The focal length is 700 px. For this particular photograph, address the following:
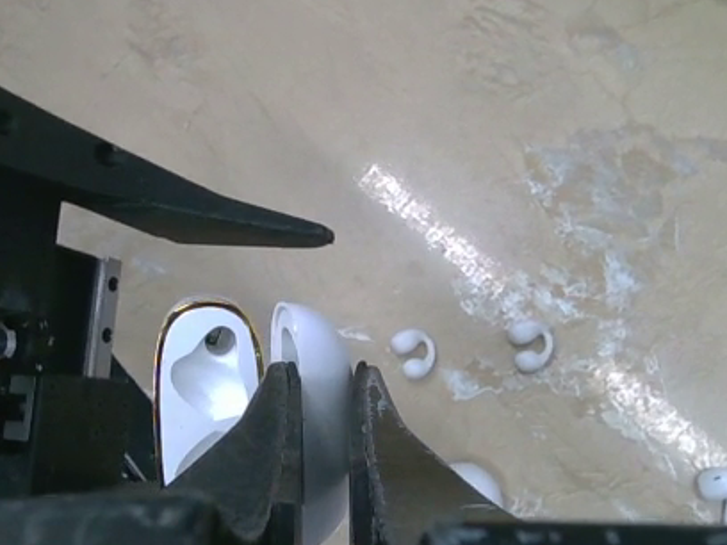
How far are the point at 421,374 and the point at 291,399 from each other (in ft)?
0.908

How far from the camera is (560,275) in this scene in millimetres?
388

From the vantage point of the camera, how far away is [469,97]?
433 mm

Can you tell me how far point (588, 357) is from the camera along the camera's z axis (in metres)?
0.373

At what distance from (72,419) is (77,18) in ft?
1.368

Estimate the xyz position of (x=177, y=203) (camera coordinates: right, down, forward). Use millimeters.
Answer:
(-60, -22, 223)

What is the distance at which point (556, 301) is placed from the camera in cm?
38.5

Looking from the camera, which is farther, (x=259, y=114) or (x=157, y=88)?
(x=157, y=88)

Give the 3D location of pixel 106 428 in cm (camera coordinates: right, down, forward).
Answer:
(-9.4, 5.7, 25.0)

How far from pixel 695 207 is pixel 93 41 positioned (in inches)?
17.22

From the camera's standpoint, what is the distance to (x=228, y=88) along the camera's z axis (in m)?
0.485

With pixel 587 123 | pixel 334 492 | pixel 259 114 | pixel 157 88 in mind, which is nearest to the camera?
pixel 334 492

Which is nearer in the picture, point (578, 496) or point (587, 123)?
point (578, 496)

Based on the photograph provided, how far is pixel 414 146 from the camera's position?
43.4 cm

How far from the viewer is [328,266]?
0.427 metres

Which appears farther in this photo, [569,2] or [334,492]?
[569,2]

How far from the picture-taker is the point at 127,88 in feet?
1.675

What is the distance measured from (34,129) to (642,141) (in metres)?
0.320

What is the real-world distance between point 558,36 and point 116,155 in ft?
1.000

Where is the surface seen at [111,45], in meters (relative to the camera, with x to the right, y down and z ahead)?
(-0.191, -0.172, 0.527)

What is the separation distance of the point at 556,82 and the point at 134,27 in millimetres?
314

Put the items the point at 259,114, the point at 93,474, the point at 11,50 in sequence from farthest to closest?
the point at 11,50, the point at 259,114, the point at 93,474

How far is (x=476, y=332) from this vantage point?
1.286ft
